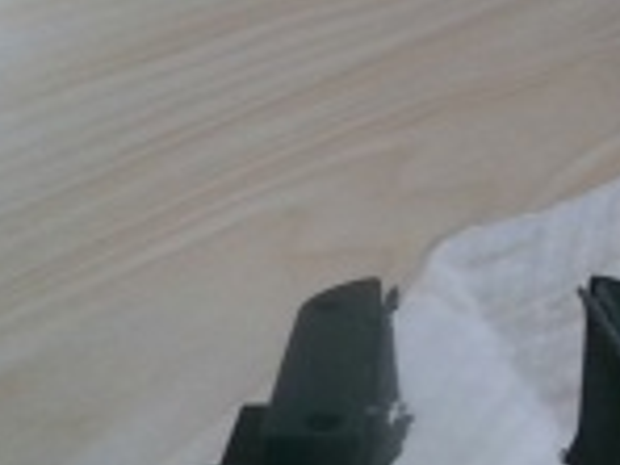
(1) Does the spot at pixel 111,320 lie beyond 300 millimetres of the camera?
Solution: no
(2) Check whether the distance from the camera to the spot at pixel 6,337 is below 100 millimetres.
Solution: no
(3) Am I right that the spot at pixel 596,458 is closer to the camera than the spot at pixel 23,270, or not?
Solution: yes
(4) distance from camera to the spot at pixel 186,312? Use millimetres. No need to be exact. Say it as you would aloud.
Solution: one hundred ninety-five millimetres
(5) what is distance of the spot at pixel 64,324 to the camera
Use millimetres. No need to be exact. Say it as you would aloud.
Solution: one hundred eighty-eight millimetres
